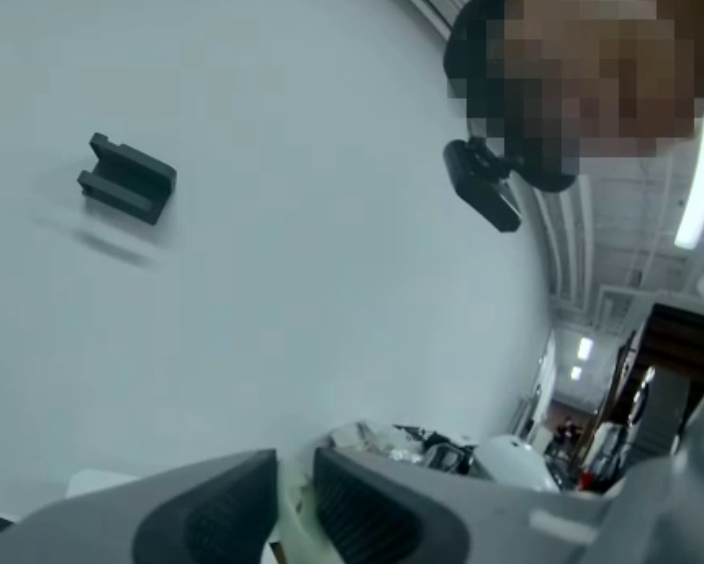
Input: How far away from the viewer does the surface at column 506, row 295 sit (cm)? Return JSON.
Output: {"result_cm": 174.2}
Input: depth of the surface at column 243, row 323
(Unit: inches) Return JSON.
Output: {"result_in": 21.1}
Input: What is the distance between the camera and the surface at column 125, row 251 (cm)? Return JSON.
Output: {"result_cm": 36.7}
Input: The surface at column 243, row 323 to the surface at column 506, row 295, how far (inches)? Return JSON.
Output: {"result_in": 72.1}
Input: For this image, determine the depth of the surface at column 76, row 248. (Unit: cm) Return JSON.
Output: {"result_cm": 29.9}
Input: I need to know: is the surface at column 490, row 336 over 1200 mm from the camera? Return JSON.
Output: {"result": true}
